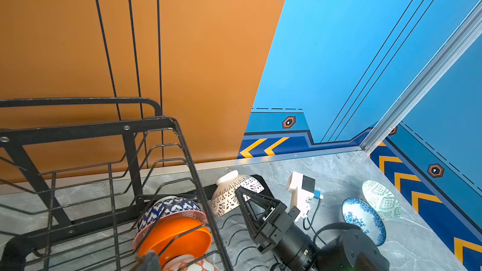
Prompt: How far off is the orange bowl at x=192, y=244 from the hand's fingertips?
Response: 27.5 cm.

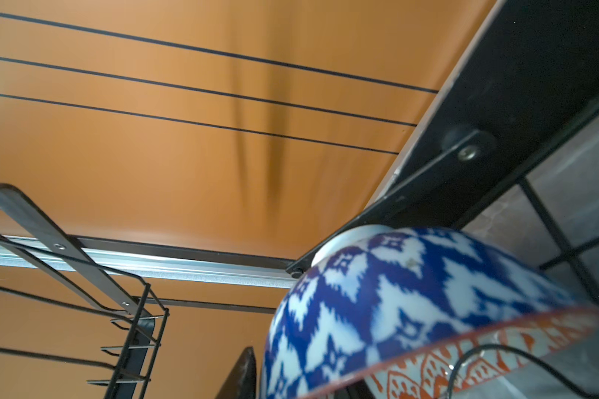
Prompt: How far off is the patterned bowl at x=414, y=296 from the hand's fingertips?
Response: 5.8 cm.

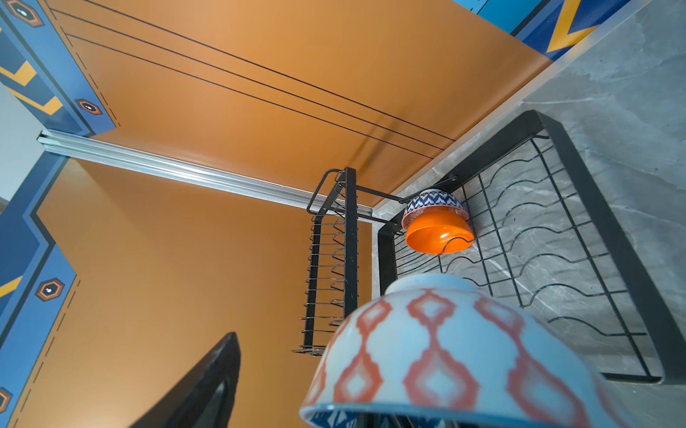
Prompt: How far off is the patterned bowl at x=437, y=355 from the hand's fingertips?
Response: 4.0 cm.

